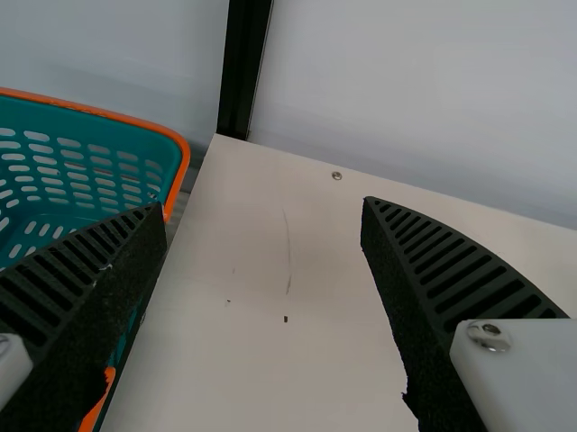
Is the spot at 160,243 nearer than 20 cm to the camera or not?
Yes.
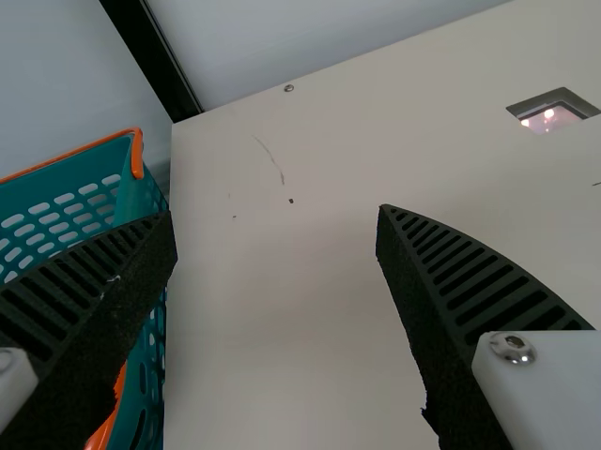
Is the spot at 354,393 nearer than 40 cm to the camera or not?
Yes.
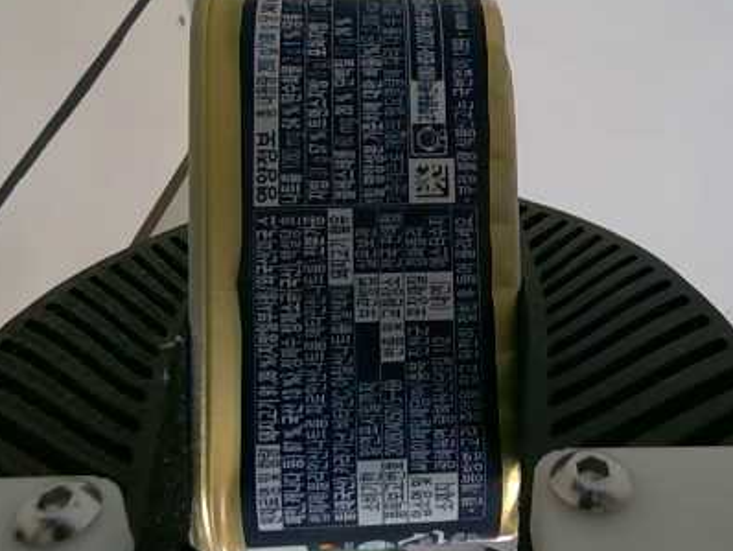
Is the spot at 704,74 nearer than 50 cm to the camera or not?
No.
